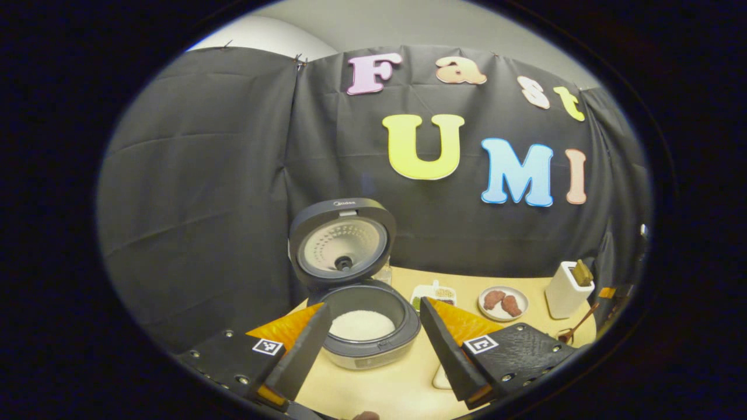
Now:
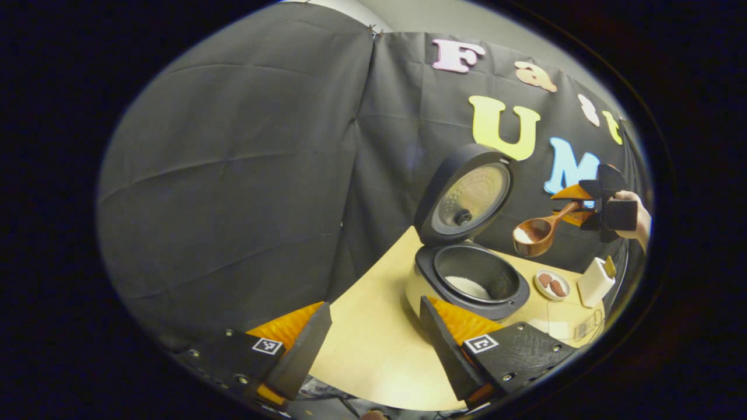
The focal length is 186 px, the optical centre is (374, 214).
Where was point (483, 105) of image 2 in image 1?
[397, 125]
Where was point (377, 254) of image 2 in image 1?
hidden
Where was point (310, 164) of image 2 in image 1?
[247, 217]
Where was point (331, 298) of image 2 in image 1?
hidden
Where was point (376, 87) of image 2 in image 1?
[298, 129]
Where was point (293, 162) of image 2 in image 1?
[232, 218]
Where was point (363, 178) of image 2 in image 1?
hidden
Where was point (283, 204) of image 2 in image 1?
[232, 254]
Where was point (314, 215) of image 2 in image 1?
[261, 260]
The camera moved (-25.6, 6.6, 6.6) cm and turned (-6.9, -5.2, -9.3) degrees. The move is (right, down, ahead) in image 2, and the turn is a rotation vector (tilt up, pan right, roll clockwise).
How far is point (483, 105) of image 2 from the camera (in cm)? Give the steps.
In image 1: (397, 125)
Lens distortion: too large to triangulate
Estimated depth ~ 60.4 cm
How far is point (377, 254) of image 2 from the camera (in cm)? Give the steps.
In image 1: hidden, so can't triangulate
Estimated depth ~ 107.4 cm
